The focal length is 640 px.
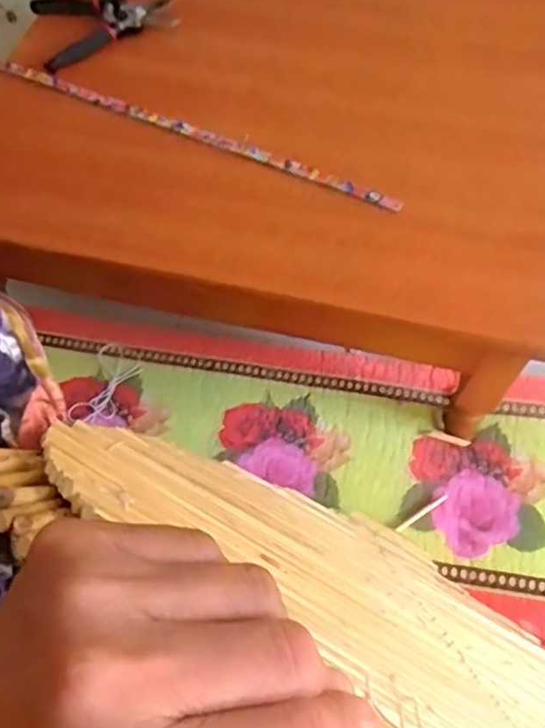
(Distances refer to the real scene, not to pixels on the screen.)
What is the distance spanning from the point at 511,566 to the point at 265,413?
33.4 centimetres

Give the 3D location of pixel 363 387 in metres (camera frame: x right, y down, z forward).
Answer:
(0.117, 0.031, 0.843)

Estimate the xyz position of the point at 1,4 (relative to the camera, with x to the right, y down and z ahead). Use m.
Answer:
(-0.527, -0.691, 1.271)

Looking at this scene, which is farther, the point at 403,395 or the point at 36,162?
the point at 403,395

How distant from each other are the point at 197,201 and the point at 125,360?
254 millimetres

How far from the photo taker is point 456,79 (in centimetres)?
85.6

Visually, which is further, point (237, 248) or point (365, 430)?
point (365, 430)

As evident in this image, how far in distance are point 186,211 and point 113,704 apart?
1.992 ft

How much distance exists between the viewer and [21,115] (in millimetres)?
768

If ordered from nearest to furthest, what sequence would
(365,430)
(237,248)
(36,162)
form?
1. (237,248)
2. (36,162)
3. (365,430)

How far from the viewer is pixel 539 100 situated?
2.667ft

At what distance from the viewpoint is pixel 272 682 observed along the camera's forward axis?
15.1 cm

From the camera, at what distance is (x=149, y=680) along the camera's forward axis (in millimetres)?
139

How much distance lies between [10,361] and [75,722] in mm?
269

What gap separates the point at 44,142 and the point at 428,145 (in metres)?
0.440

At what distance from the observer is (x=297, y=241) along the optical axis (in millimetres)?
674

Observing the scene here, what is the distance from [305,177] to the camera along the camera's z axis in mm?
725

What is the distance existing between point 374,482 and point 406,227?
0.970 ft

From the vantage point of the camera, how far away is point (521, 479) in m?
0.766

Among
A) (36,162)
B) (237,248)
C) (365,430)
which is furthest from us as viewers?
(365,430)

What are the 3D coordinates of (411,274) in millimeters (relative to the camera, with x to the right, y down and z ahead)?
(138, -87, 661)

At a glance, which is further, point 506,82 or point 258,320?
point 506,82

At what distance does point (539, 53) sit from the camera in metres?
0.863
